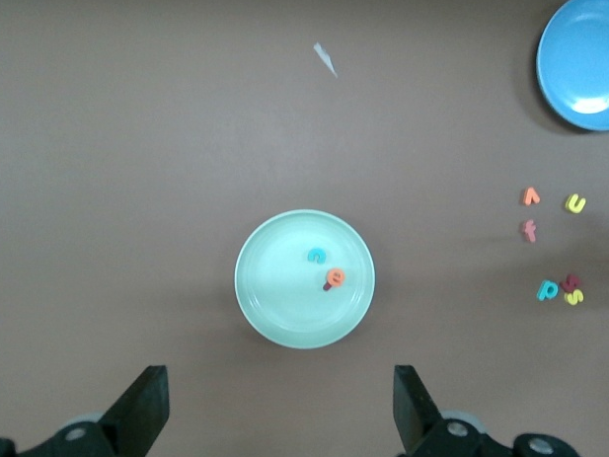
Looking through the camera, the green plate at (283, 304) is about 557 millimeters away.
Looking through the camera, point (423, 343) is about 579 millimeters away.
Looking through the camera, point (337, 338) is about 545 millimeters away.
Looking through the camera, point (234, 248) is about 556 millimeters away.
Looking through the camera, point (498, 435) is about 594 millimeters away.
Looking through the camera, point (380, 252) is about 567 millimeters away.
